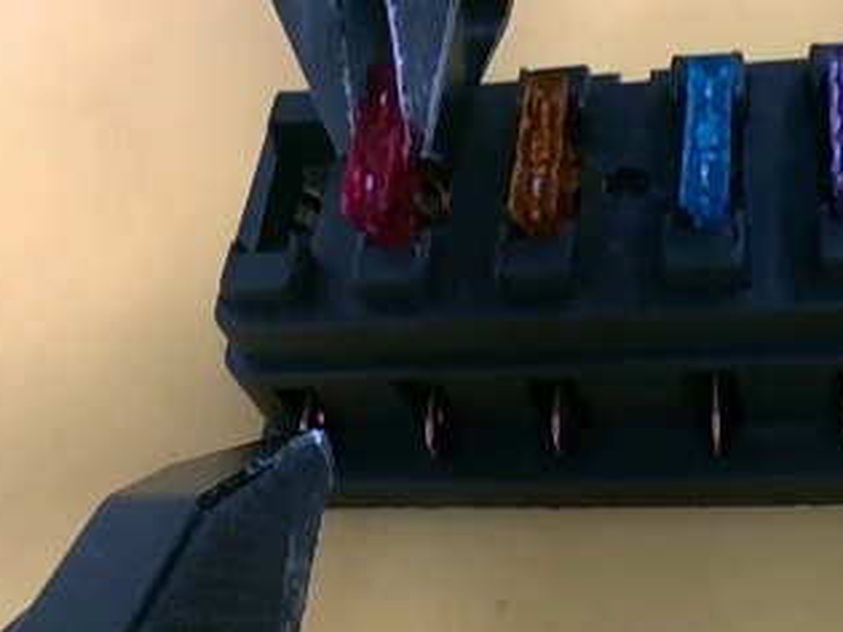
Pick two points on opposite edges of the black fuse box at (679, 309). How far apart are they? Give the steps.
True size ≈ 4.7 cm
Edge pixels: (672, 88), (686, 503)
Apparent size = √((686 − 672)² + (503 − 88)²) = 415 px
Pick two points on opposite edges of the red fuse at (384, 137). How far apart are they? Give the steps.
True size ≈ 1.9 cm
Edge pixels: (377, 241), (390, 70)
Apparent size = √((390 − 377)² + (241 − 70)²) = 171 px
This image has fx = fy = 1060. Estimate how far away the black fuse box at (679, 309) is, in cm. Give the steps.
Distance = focal length × true size ÷ apparent size = 1060 × 4.7 ÷ 415 = 12.0 cm
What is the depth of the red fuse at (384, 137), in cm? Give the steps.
Distance = focal length × true size ÷ apparent size = 1060 × 1.9 ÷ 171 = 11.8 cm
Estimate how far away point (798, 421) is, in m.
0.12
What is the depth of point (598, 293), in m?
0.11
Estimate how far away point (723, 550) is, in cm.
12.3
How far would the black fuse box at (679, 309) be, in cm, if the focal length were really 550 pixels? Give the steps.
Distance = focal length × true size ÷ apparent size = 550 × 4.7 ÷ 415 = 6.2 cm
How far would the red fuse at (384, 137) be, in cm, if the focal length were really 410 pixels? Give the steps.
Distance = focal length × true size ÷ apparent size = 410 × 1.9 ÷ 171 = 4.6 cm
